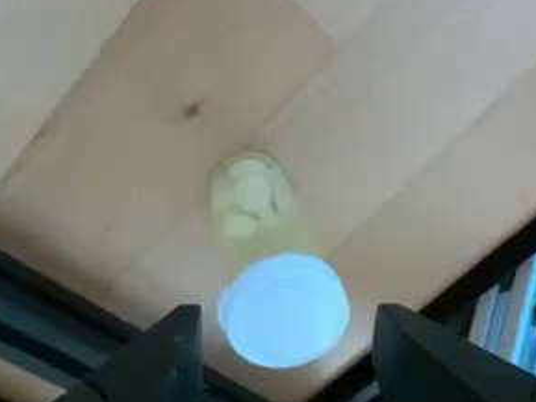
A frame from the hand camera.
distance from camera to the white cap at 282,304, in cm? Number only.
12.5
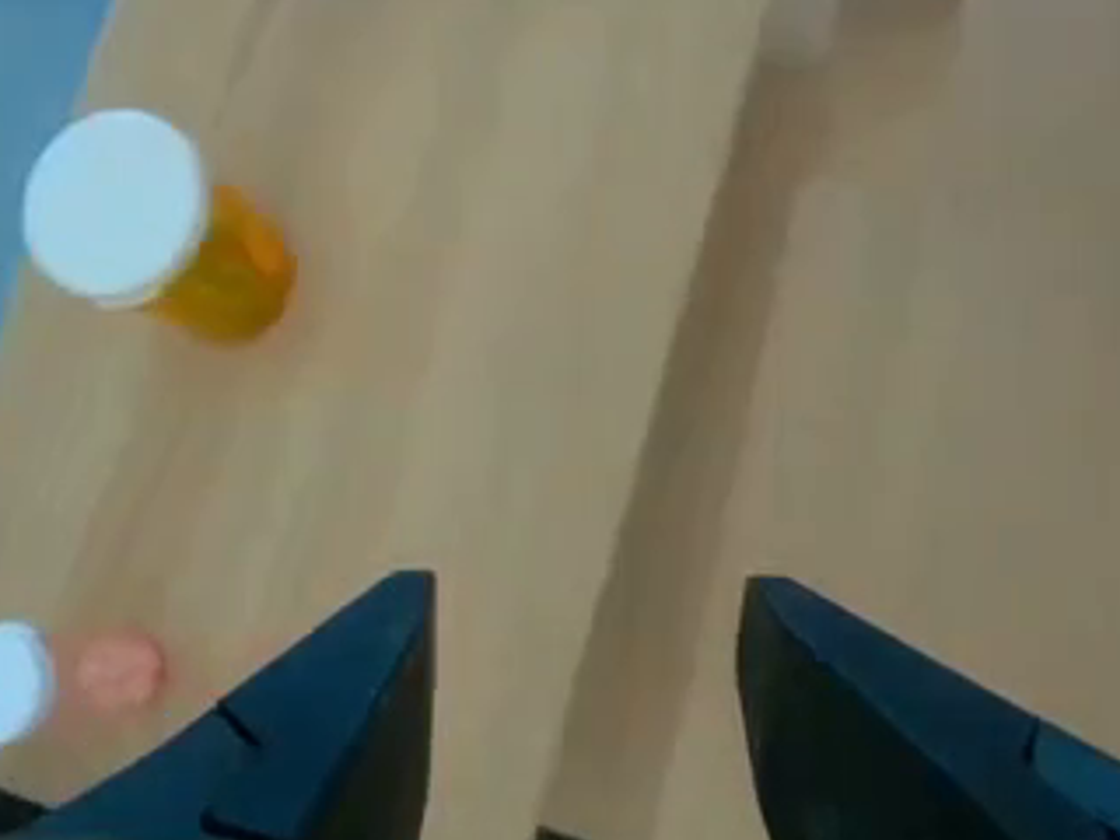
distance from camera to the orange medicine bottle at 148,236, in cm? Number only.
26.4
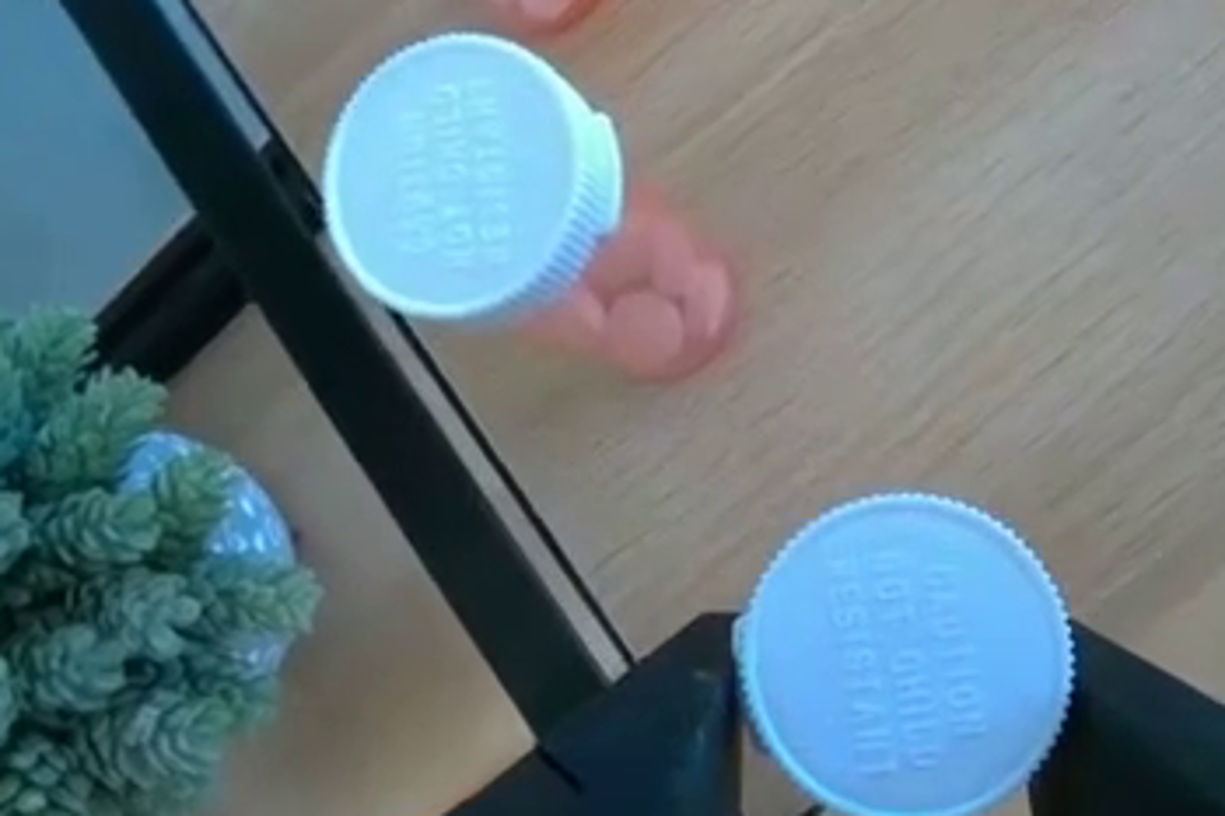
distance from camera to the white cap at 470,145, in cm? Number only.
10.7
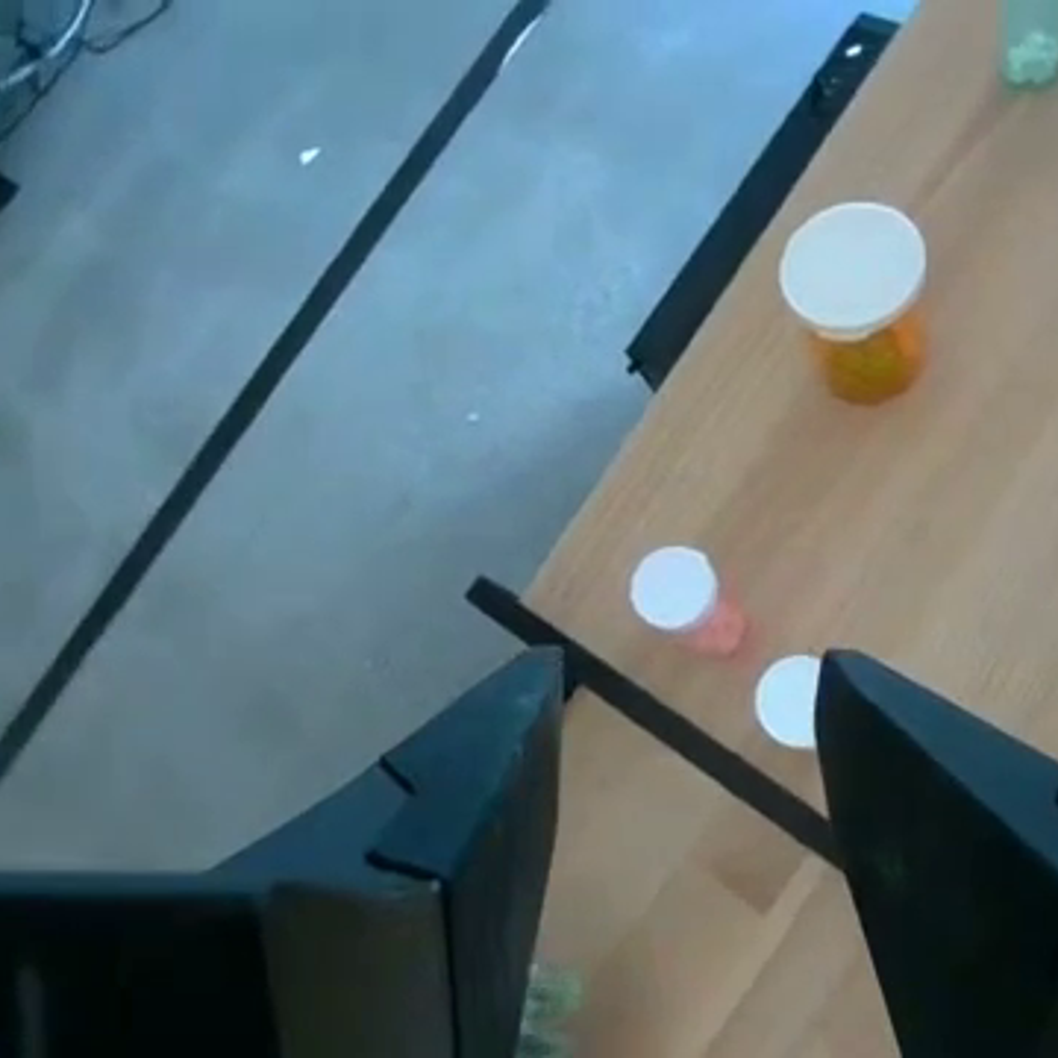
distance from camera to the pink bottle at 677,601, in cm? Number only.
28.6
